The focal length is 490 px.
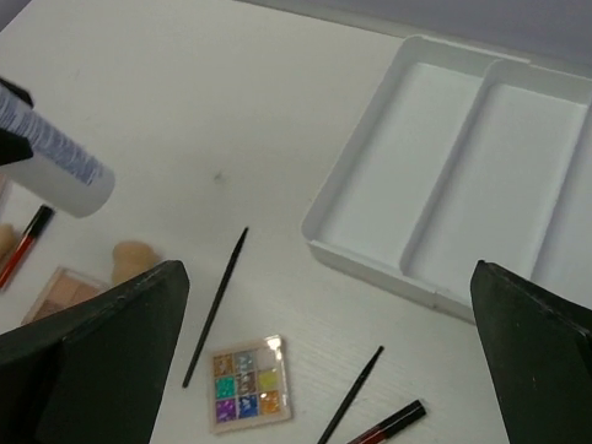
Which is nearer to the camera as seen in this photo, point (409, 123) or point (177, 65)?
point (409, 123)

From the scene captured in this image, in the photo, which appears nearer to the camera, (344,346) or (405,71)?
(344,346)

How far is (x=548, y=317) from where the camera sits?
93mm

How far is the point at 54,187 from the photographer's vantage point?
0.328 m

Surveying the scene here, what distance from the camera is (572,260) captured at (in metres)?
0.407

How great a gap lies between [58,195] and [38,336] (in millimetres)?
275

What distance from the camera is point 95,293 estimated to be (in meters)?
0.495

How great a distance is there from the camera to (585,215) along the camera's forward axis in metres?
0.422

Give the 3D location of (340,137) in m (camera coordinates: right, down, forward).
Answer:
(0.049, -0.092, 0.522)

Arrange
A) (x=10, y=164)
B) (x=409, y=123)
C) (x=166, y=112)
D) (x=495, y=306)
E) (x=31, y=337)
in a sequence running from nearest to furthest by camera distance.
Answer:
(x=31, y=337) < (x=495, y=306) < (x=10, y=164) < (x=409, y=123) < (x=166, y=112)

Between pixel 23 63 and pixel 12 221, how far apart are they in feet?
0.874

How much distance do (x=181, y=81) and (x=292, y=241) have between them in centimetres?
27.7

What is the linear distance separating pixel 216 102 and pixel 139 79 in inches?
4.88

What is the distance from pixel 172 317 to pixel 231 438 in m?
0.313

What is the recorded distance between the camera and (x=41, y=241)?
0.547 metres

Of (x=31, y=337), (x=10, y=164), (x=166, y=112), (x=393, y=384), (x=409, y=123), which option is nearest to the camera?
(x=31, y=337)

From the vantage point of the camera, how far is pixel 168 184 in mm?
543

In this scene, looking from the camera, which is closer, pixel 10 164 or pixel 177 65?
pixel 10 164

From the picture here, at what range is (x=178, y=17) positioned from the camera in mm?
673

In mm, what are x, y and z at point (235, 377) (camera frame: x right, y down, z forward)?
(-52, 135, 431)

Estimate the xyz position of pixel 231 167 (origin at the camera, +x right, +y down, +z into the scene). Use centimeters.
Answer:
(-7.0, -6.0, 53.6)

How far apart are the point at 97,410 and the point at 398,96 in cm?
48.8

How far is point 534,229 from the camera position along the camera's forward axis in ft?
1.401
